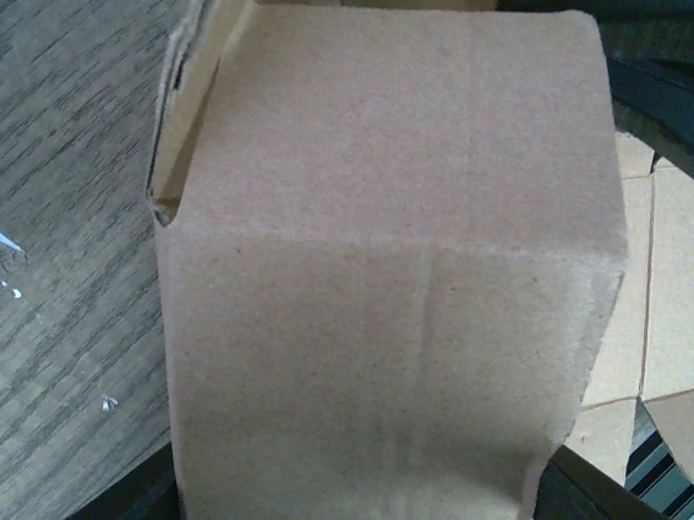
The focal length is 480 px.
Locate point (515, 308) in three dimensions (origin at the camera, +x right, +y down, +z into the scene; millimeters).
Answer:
(21, 6, 60)

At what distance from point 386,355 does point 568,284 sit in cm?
2.5

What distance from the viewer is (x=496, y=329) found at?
61 millimetres

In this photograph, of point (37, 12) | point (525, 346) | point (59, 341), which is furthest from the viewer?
point (59, 341)

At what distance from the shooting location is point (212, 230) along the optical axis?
0.195 ft

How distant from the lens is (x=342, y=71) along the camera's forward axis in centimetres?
6.9

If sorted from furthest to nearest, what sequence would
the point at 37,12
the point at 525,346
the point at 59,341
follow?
the point at 59,341 > the point at 37,12 > the point at 525,346

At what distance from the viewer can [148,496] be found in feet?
0.208

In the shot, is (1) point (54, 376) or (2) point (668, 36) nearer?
(2) point (668, 36)

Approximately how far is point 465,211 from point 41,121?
0.464 feet

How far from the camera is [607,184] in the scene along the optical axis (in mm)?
59

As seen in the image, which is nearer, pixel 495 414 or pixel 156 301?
pixel 495 414

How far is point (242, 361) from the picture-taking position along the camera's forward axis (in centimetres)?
6.5

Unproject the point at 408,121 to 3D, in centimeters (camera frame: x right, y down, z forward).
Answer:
(0.8, -1.9, 6.5)

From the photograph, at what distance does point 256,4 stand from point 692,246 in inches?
8.60

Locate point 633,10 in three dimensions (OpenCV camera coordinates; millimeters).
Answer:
(42, -37, 70)

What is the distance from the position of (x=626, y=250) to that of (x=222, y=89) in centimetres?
5.7

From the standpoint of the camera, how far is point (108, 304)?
0.529ft

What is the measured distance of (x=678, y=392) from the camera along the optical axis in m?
0.231

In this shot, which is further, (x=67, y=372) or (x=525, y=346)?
(x=67, y=372)

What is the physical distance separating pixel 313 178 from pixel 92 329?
13.3 cm

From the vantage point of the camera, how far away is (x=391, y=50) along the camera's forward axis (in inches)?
2.78
